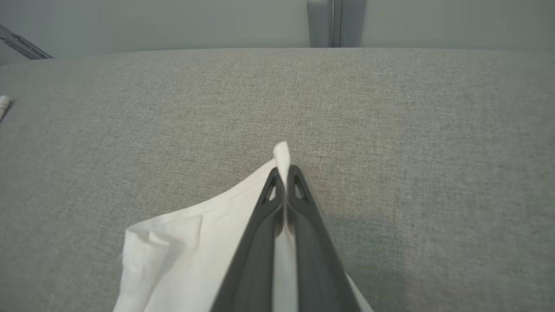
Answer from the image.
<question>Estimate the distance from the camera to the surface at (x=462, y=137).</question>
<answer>It's 13.5 centimeters away.</answer>
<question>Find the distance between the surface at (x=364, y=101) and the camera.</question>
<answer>The camera is 15.9 centimeters from the surface at (x=364, y=101).</answer>
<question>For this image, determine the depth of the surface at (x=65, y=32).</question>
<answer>About 58.5 centimeters.</answer>
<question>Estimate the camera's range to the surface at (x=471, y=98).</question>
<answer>It's about 14.7 centimeters away.</answer>
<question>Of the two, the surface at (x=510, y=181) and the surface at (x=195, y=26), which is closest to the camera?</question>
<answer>Closer: the surface at (x=510, y=181)</answer>
